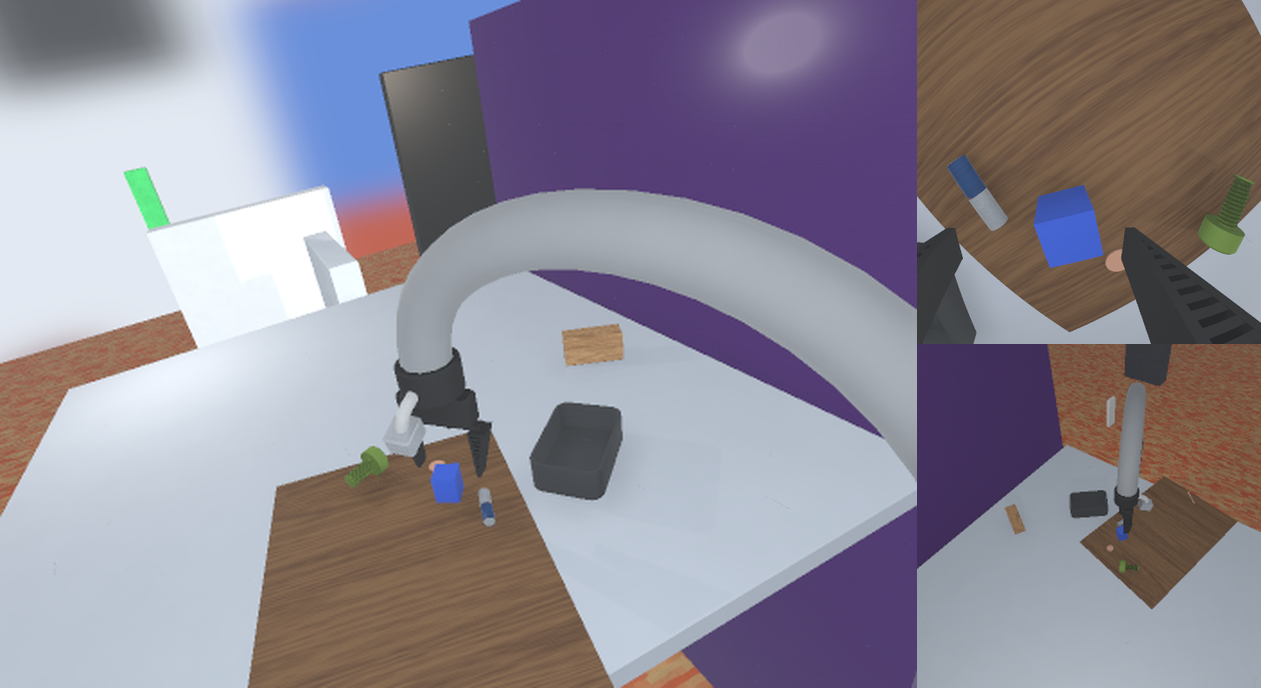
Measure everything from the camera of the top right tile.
How far is the bolt located at (x=1226, y=224) from where the picture was taken, in centimeters? Roughly is fine. Use a full sentence.
The bolt located at (x=1226, y=224) has a depth from the camera of 14cm.

How far is the coin located at (x=1114, y=261) from where the picture was taken, in centimeters? Roughly is fine. Use a full sentence.
The coin located at (x=1114, y=261) has a depth from the camera of 16cm.

How far is the battery located at (x=976, y=192) from where the picture was taken, in centimeters? Roughly is fine. Use a full sentence.
The battery located at (x=976, y=192) has a depth from the camera of 12cm.

How far is the block located at (x=1067, y=227) from where the picture was taken, in centimeters? Roughly is fine. Use a full sentence.
The block located at (x=1067, y=227) has a depth from the camera of 10cm.

